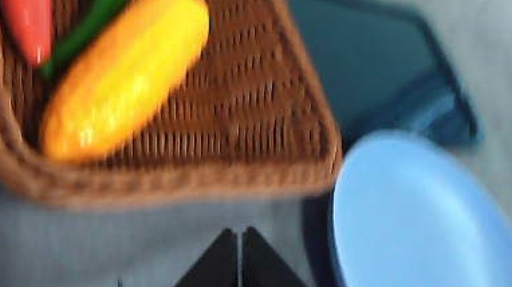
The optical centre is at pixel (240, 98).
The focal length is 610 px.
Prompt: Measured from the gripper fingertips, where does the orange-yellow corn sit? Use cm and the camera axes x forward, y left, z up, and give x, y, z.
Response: (17.0, 5.7, 4.3)

